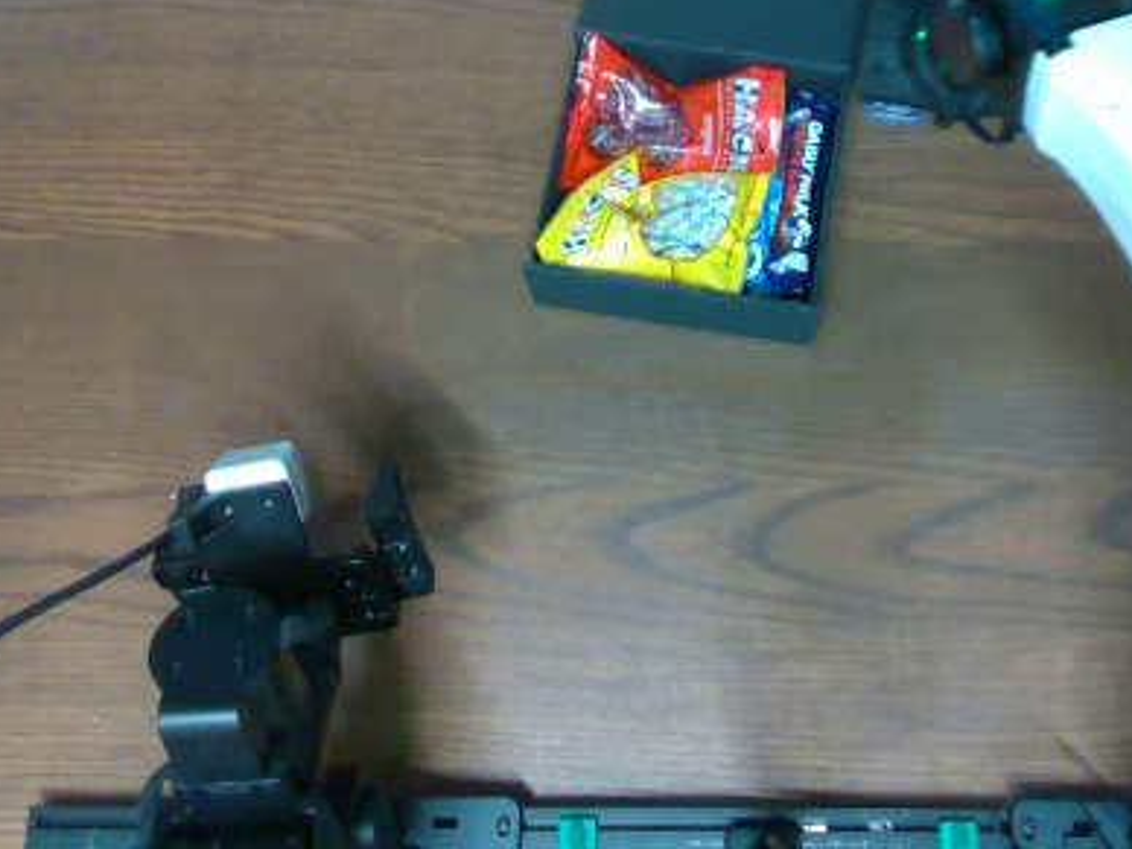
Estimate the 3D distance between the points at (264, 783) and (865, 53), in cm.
48.8
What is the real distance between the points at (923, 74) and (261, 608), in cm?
43.7
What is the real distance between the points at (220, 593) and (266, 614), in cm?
2.6
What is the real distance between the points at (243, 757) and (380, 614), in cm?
15.4
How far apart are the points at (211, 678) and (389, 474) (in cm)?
19.0
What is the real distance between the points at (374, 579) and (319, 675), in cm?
5.7
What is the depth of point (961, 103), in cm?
77.2
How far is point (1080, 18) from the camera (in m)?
0.57
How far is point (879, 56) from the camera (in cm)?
76.1
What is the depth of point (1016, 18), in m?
0.58
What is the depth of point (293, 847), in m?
0.60
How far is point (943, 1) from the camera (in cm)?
71.8
